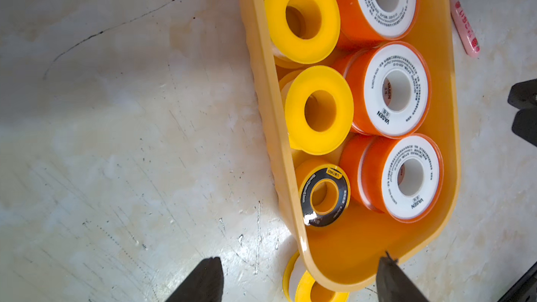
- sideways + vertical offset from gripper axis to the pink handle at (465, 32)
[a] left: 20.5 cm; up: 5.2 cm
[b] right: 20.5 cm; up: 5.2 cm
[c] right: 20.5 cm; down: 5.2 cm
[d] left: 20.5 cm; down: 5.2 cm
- [b] right: 20.5 cm; up: 5.2 cm
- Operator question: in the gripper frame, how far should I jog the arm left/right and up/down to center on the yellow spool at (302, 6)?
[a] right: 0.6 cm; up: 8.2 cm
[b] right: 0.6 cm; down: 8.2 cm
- [a] right: 0.6 cm; up: 8.2 cm
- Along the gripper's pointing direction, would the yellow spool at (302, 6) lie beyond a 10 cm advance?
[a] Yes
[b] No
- [a] Yes
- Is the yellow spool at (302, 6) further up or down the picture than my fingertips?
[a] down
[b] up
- [b] up
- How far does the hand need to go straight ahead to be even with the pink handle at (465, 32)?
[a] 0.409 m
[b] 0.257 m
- [b] 0.257 m
